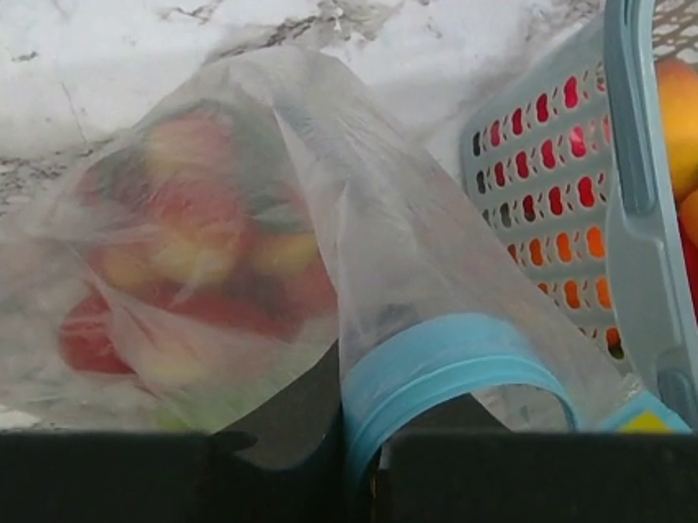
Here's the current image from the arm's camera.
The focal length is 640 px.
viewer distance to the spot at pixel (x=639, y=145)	21.8 cm
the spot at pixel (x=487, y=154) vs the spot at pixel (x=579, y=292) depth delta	6.6 cm
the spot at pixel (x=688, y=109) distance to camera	34.0 cm
